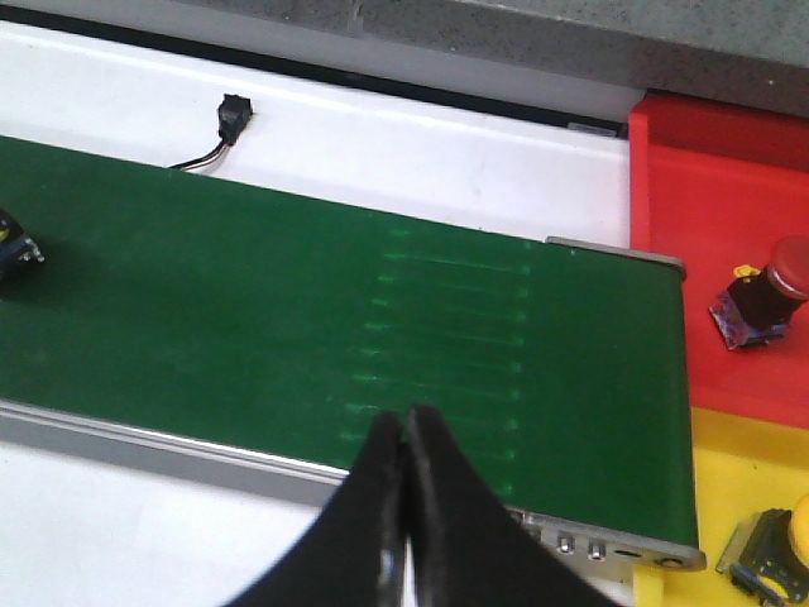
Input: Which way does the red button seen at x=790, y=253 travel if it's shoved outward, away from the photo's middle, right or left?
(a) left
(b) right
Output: b
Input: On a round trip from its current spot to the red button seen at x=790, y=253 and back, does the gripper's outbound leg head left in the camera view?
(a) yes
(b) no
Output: b
